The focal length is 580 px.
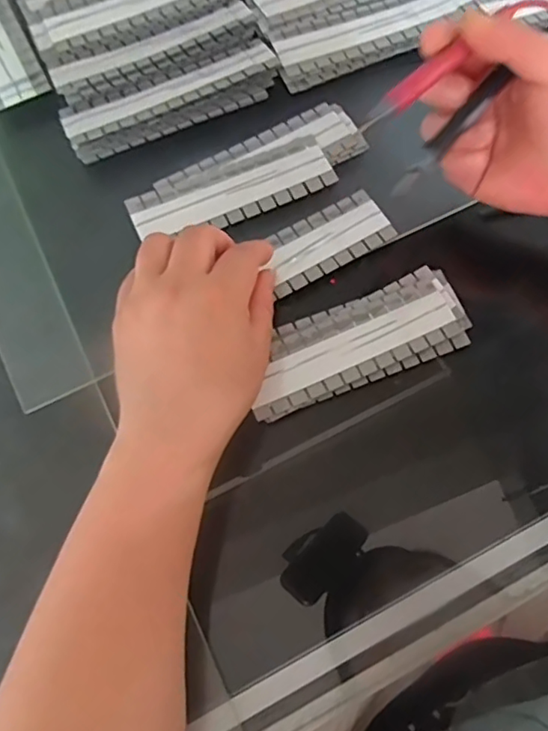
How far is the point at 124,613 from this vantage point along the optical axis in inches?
9.24

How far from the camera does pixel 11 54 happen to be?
1.285ft

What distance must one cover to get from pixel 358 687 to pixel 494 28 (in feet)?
1.04

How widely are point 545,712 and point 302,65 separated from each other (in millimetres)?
391

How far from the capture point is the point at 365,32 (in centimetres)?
39.2

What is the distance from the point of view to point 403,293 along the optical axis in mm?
336

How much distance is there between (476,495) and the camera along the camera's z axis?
32.59 inches

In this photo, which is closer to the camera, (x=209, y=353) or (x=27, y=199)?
(x=209, y=353)

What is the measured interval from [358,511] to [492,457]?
21.0cm

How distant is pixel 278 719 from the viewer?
0.27m

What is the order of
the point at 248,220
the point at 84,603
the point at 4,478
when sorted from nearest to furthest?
the point at 84,603, the point at 4,478, the point at 248,220

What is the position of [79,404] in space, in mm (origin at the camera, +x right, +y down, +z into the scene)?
(-108, 22, 329)

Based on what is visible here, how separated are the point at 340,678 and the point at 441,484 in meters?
0.61

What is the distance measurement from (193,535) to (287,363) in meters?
0.11

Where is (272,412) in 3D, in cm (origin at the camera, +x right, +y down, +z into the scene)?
(0.0, 2.6, 31.6)

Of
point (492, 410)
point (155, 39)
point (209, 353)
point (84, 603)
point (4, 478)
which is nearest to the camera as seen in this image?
point (84, 603)

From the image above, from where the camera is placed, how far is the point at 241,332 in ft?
0.89

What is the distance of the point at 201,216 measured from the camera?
14.02 inches

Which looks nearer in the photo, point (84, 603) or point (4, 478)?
point (84, 603)

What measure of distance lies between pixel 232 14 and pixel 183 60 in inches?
1.87

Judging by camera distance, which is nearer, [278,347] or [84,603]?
[84,603]

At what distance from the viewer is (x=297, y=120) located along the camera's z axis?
38.0 cm

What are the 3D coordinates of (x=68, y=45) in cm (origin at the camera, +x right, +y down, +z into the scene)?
(-13.6, -21.3, 39.6)
